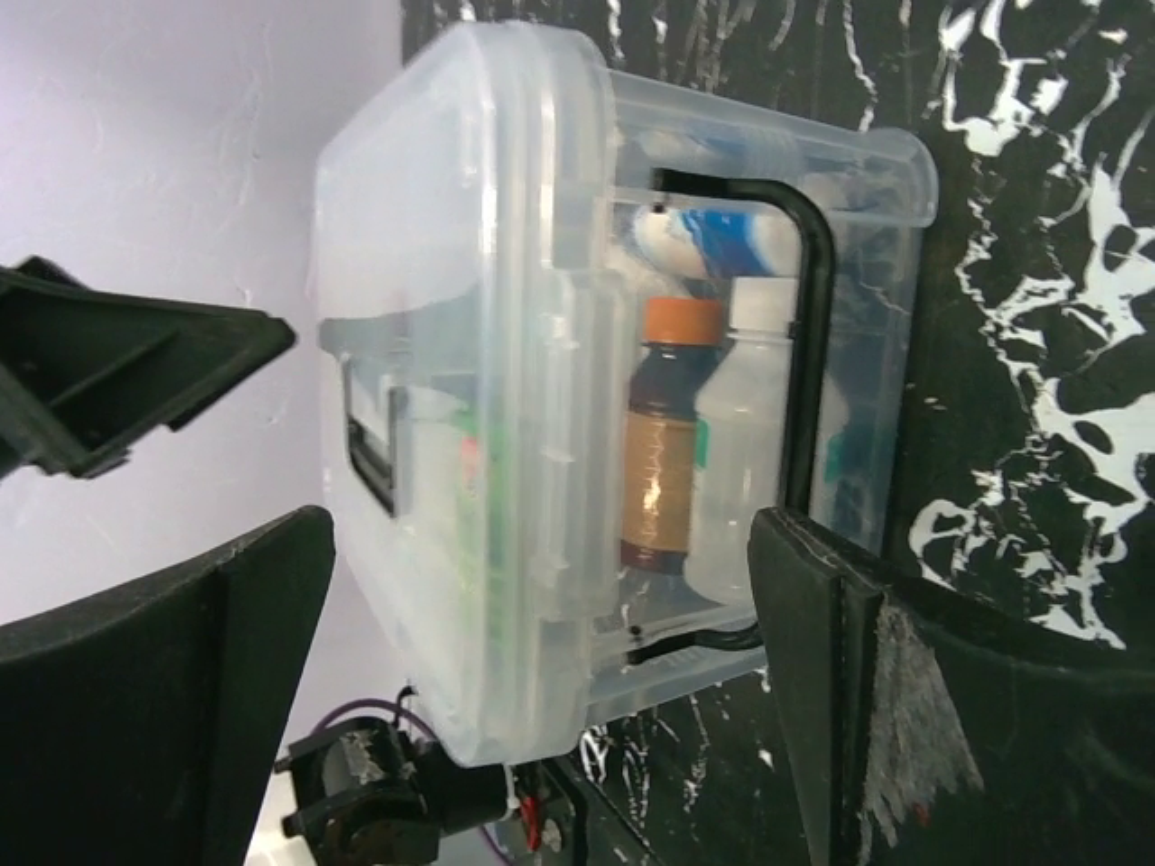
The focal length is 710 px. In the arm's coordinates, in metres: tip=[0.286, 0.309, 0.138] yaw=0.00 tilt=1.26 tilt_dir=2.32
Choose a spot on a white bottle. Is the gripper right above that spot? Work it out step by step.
White bottle: pixel (740, 406)
Where the gripper would land: (540, 519)
Gap right in the picture ~ 0.000 m
Gap up in the picture ~ 0.023 m
Picture right, in the arm's axes = (cos(yaw), sin(yaw)) = (cos(0.00), sin(0.00)) = (1.000, 0.000)
Picture up, in the arm's axes = (-sin(yaw), cos(yaw)) = (0.000, 1.000)
Move = gap right * picture right + gap up * picture up = 0.000 * (1.000, 0.000) + 0.023 * (0.000, 1.000) = (0.000, 0.023) m
Target = tip + move = (0.286, 0.309) + (0.000, 0.023) = (0.286, 0.332) m
Distance to move = sqrt(0.000**2 + 0.023**2) = 0.023 m
Lined up (within 0.02 m)? 0.023 >= 0.02, so no
